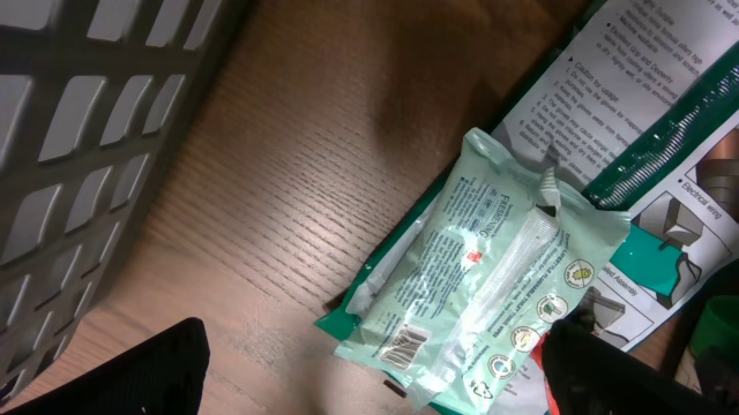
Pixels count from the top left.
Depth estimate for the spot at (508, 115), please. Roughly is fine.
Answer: ~17 centimeters
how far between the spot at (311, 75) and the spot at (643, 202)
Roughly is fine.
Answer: ~17 centimeters
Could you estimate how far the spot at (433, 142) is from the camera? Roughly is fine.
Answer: ~19 centimeters
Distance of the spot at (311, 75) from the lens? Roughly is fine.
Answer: ~19 centimeters
